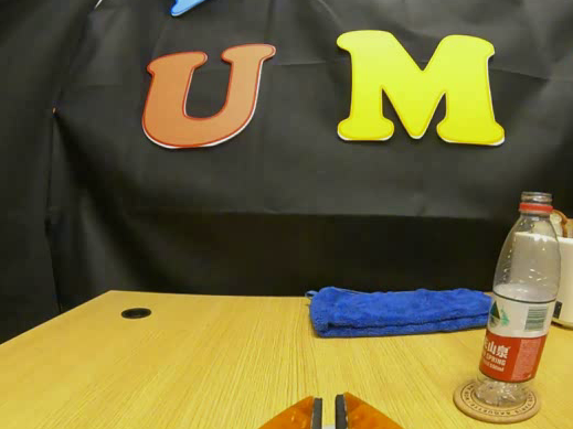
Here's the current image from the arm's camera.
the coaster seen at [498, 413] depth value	21.5cm
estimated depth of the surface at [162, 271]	72.3cm
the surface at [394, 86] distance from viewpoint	65.7cm
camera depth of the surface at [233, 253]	69.4cm
